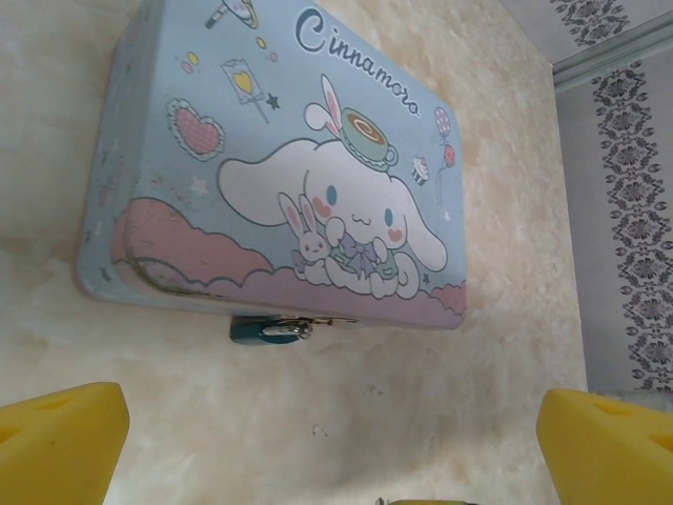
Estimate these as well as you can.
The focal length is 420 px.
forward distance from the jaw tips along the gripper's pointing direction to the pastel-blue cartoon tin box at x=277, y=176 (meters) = 0.073
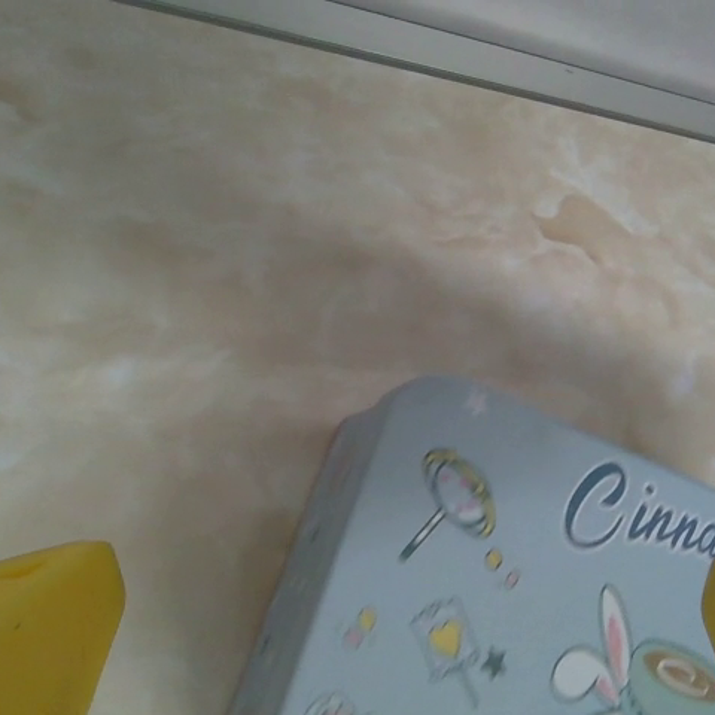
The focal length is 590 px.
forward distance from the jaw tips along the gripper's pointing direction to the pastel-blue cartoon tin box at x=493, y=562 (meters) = 0.028
